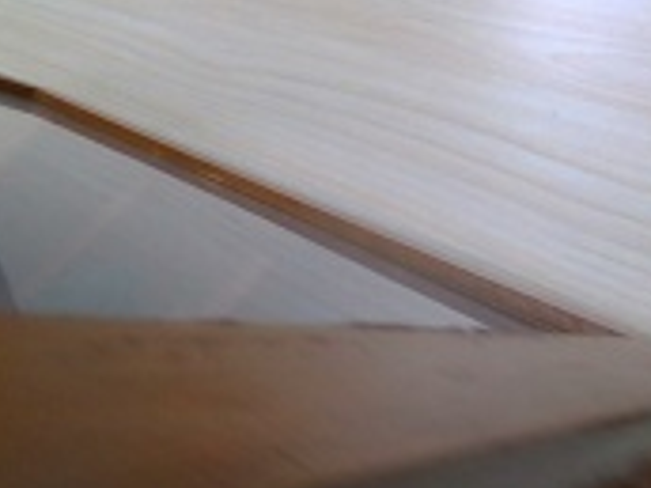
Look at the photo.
1. what is distance of pixel (611, 35) to the camera
~33.8cm.
2. i need the depth for pixel (512, 58)
~34.6cm.
3. How far does the camera sit from pixel (391, 175)?
~32.0cm.
4. Identify the one closer to the camera: pixel (312, 69) or pixel (501, 194).
Pixel (501, 194).
5. Could you check if pixel (433, 183) is closer to the camera than 20cm? (Y/N)
N.
6. Distance, pixel (501, 194) to pixel (391, 175)?
~4.5cm.
7. How far are pixel (588, 221) and pixel (611, 35) from each other?
~10.2cm.
